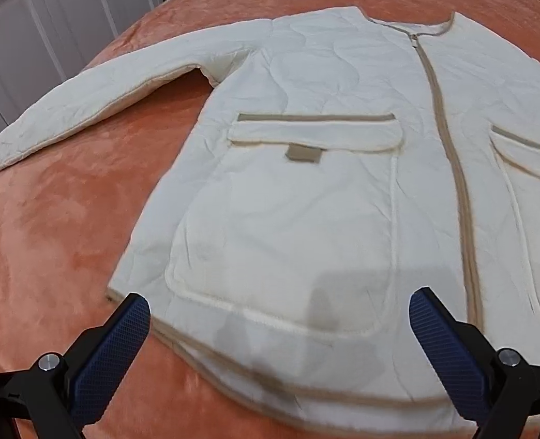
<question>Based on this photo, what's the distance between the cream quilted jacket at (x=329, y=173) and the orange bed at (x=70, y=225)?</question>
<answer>24.5 cm</answer>
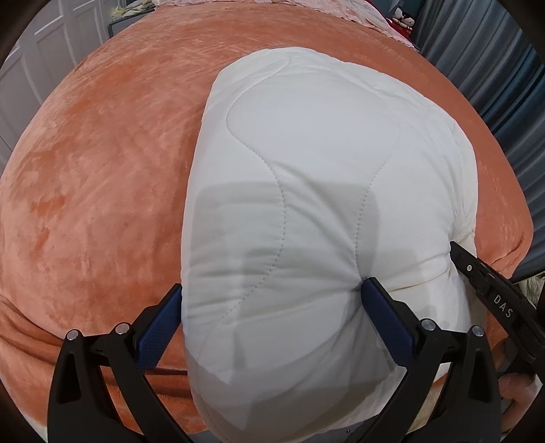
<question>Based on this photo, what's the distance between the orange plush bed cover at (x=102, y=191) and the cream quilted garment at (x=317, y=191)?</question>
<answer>20.0 cm</answer>
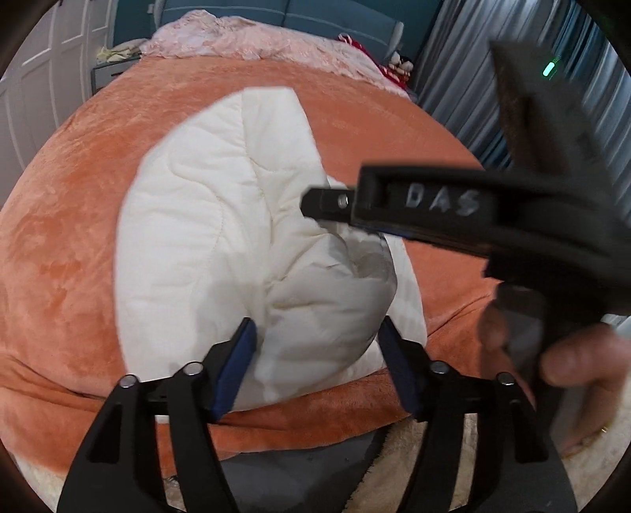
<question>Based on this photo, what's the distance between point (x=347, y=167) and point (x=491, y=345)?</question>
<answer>45.6 cm</answer>
